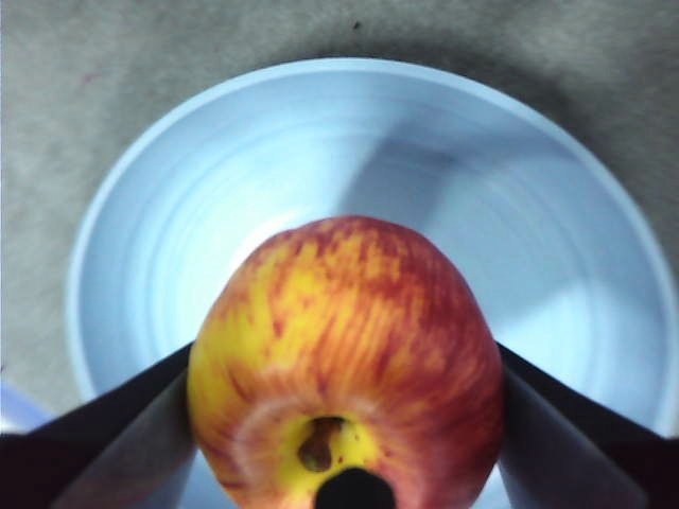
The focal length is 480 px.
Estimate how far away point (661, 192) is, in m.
0.152
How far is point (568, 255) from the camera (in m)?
0.162
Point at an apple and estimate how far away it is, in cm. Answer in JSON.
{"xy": [345, 352], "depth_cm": 7.9}
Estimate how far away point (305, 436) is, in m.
0.091
